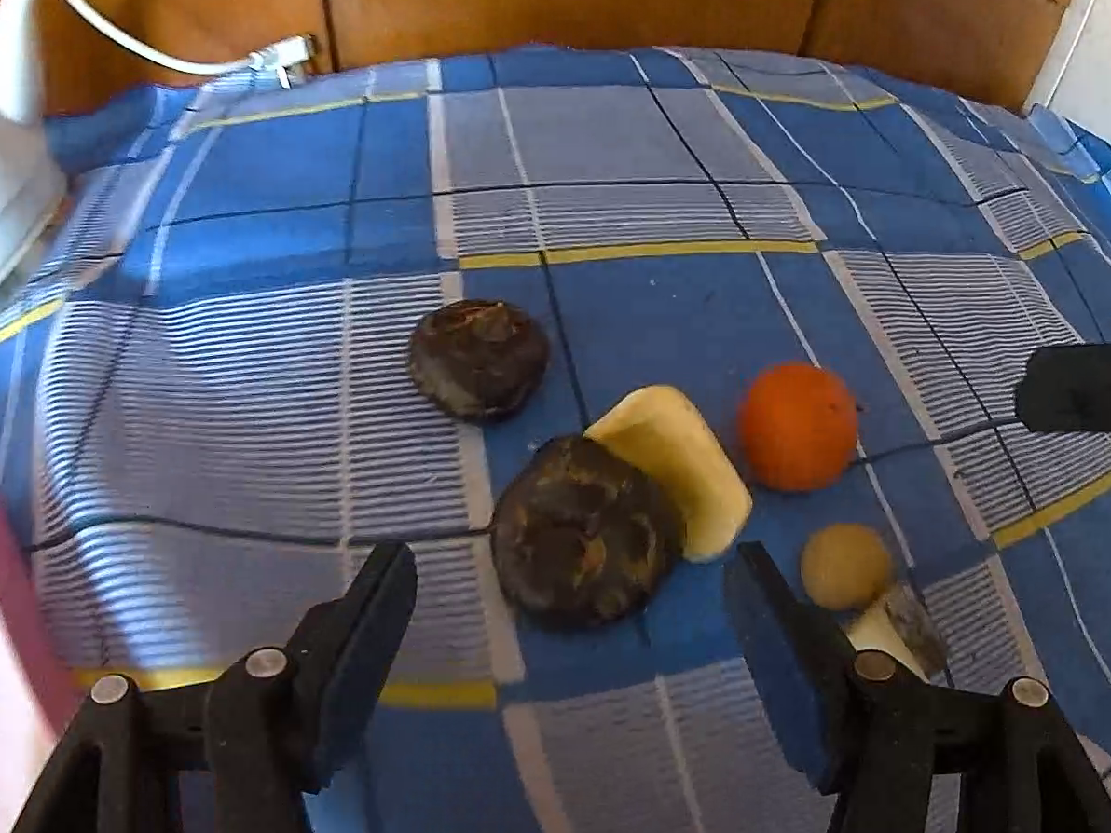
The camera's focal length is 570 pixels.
I'd like to know the width of the dark round fruit. Measure in inches. Answer: 1.6 inches or so.
So how far away from us is the small yellow ball in this picture in inches? Answer: Approximately 5.6 inches.
Can you measure the small yellow ball at (845,566) to the dark round fruit at (480,359) in inches? Answer: Somewhere around 4.8 inches.
If I'm looking through this camera, how far away is the dark round fruit in inches? Answer: Its depth is about 6.7 inches.
